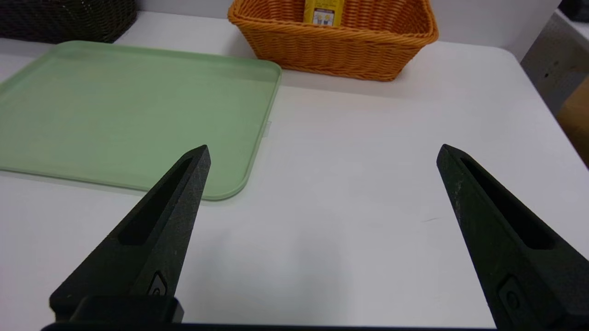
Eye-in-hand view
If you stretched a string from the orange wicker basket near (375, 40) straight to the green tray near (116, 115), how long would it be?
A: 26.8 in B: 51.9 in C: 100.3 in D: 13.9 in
D
